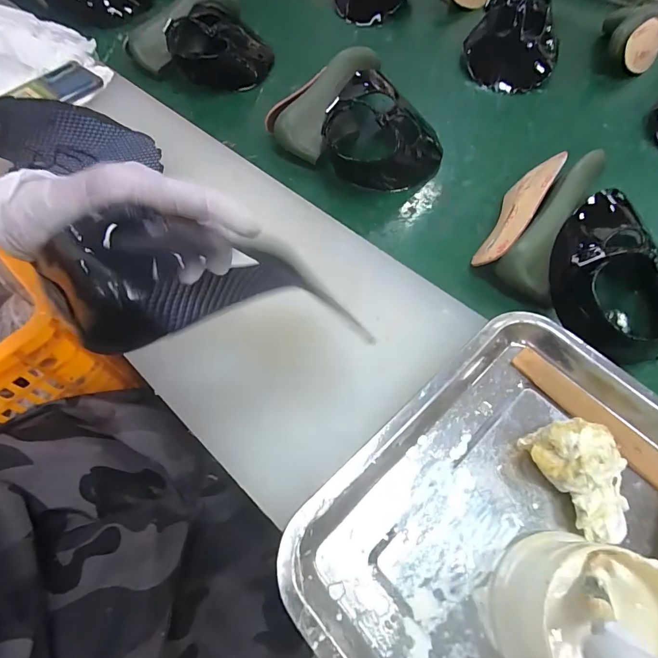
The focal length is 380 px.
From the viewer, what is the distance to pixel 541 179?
42.4 centimetres

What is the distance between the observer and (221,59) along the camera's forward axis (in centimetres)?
59.3

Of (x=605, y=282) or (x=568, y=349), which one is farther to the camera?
(x=605, y=282)

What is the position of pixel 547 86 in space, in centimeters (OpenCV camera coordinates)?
(34.1, -37.9, 57.7)

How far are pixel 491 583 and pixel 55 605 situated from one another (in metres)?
0.295

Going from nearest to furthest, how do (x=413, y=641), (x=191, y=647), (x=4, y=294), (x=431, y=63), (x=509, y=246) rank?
(x=413, y=641) < (x=191, y=647) < (x=509, y=246) < (x=4, y=294) < (x=431, y=63)

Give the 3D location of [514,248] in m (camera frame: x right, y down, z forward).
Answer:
(0.190, -0.084, 0.384)

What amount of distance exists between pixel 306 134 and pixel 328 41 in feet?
1.354

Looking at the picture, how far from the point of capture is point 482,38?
605 mm

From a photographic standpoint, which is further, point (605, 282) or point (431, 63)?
point (431, 63)

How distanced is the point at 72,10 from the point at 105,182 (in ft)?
2.833

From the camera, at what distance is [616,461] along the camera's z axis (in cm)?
25.8

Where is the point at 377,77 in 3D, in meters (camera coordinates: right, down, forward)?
(0.067, -0.346, 0.512)

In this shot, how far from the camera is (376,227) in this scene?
1.537 feet

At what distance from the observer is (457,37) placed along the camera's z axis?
66.1cm

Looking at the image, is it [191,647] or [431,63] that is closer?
[191,647]

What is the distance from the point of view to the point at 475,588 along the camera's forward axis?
0.812 ft

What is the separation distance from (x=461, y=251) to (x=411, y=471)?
269 millimetres

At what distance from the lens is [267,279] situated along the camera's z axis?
31.9 cm

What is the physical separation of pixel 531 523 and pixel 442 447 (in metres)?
0.075

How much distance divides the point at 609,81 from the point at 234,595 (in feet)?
2.834

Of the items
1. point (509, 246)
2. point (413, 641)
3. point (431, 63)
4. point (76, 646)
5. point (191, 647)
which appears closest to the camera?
point (413, 641)

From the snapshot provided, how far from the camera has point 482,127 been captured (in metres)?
0.543
